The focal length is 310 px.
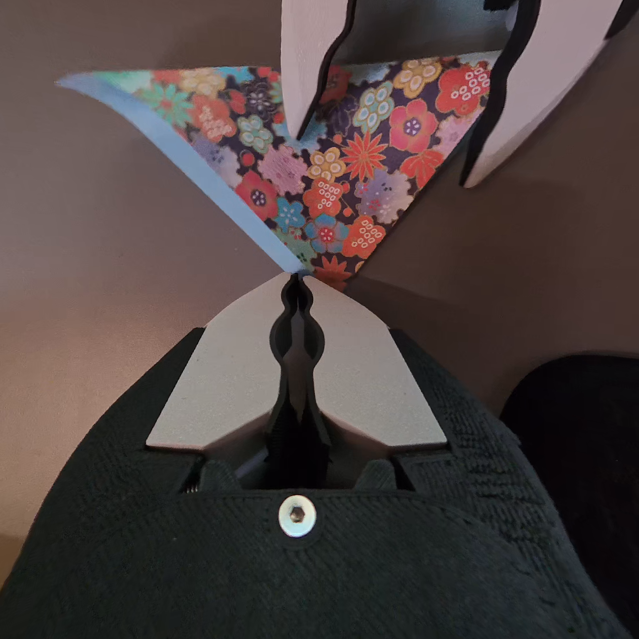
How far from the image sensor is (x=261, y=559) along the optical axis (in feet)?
0.152

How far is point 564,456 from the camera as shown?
13.3 centimetres

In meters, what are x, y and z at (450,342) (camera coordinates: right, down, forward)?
(0.060, 0.010, 0.149)

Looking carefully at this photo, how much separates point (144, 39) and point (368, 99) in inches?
4.59

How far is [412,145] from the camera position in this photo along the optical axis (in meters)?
0.138

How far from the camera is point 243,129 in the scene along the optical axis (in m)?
0.137

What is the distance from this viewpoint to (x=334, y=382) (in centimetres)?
7.9

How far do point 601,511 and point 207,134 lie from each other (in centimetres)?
22.2

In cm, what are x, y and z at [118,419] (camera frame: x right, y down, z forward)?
(-4.5, 2.2, 6.7)

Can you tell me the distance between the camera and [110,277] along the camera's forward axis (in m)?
0.140

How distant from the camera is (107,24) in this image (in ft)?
0.460

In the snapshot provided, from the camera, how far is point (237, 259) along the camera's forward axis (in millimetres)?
144

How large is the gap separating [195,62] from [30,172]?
0.097 m

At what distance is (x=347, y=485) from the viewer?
144mm

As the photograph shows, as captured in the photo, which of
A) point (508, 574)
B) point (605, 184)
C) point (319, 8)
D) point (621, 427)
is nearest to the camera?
point (508, 574)

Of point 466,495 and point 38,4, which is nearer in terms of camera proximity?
point 466,495

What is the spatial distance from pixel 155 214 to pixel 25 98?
3.48 inches

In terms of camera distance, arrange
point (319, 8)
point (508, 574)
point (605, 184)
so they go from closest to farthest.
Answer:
point (508, 574)
point (319, 8)
point (605, 184)

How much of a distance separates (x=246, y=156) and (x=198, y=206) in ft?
0.107

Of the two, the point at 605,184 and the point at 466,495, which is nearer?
the point at 466,495

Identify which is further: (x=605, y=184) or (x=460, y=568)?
(x=605, y=184)

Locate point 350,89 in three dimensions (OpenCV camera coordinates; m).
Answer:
(0.013, -0.106, 0.137)

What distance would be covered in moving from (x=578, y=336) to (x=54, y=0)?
0.997 ft
